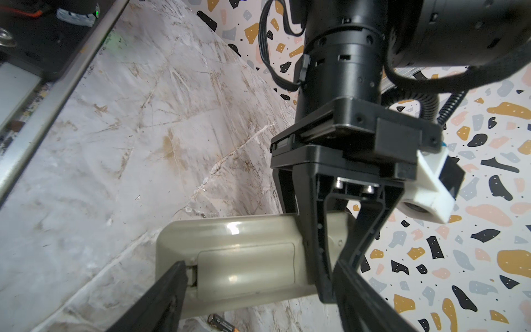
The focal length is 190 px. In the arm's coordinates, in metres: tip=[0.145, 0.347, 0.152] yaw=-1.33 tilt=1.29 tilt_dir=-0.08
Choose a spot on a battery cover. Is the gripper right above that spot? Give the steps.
Battery cover: at (247, 267)
Spot straight below the gripper: (241, 274)
Error right in the image: about 0.003 m
Error up in the image: about 0.003 m
Image right, in the arm's axes = (cos(yaw), sin(yaw)) = (cos(-1.33), sin(-1.33)) = (0.238, -0.971)
Image up, in the arm's axes = (-sin(yaw), cos(yaw)) = (0.971, 0.238)
Move = error right * image right + error up * image up = 0.003 * (0.238, -0.971) + 0.003 * (0.971, 0.238) = (0.004, -0.002) m
New position = tip + move = (0.145, 0.347) + (0.004, -0.002) = (0.149, 0.345) m
Length of the move = sqrt(0.004^2 + (-0.002)^2) = 0.004 m
Lined up (within 0.02 m)? 0.004 < 0.02, so yes
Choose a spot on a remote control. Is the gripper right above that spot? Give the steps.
Remote control: at (244, 230)
Spot straight below the gripper: (241, 274)
Error right in the image: about -0.003 m
Error up in the image: about 0.020 m
Image right, in the arm's axes = (cos(yaw), sin(yaw)) = (cos(-1.33), sin(-1.33)) = (0.238, -0.971)
Image up, in the arm's axes = (-sin(yaw), cos(yaw)) = (0.971, 0.238)
Move = error right * image right + error up * image up = -0.003 * (0.238, -0.971) + 0.020 * (0.971, 0.238) = (0.019, 0.008) m
New position = tip + move = (0.145, 0.347) + (0.019, 0.008) = (0.164, 0.355) m
Length of the move = sqrt(0.019^2 + 0.008^2) = 0.021 m
Lined up (within 0.02 m)? 0.021 >= 0.02, so no
